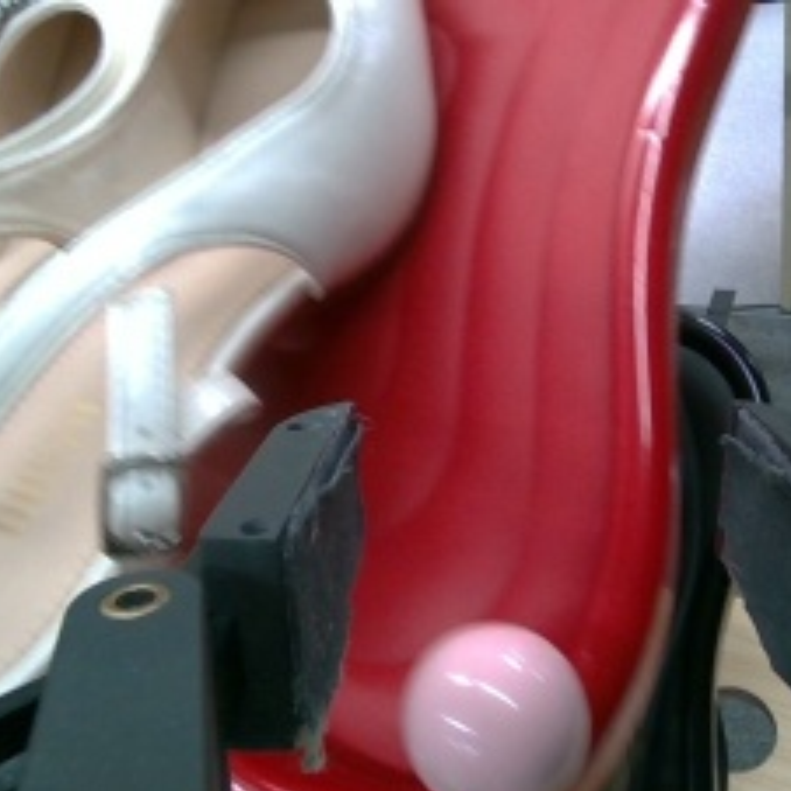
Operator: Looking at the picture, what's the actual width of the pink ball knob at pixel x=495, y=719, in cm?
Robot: 3.2cm
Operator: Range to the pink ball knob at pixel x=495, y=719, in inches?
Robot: 4.9in
